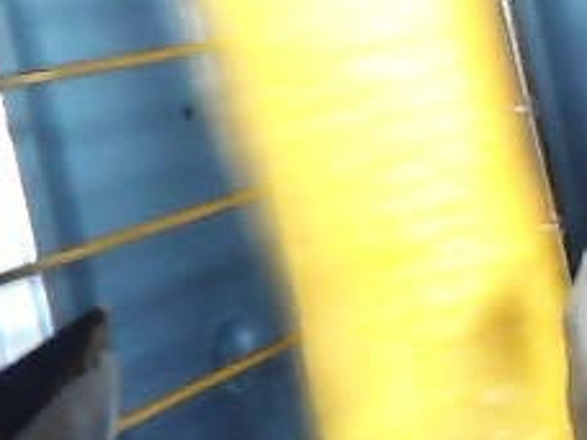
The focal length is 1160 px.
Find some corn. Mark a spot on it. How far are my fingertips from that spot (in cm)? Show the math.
Where the fingertips would meet: pixel (348, 340), depth ≈ 13.4 cm
Corn: pixel (395, 279), depth ≈ 15.5 cm
Ahead = object depth − fingertip depth = 15.5 − 13.4 = 2.1 cm
Right of the fingertips ≈ 0.6 cm
Down from the fingertips ≈ -0.4 cm
Total distance = √(ahead² + right² + down²) = √(2.1² + 0.6² + (-0.4)²) = 2.2 cm
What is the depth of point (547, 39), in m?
0.322
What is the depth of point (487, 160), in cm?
16.2
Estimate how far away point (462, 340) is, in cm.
15.2
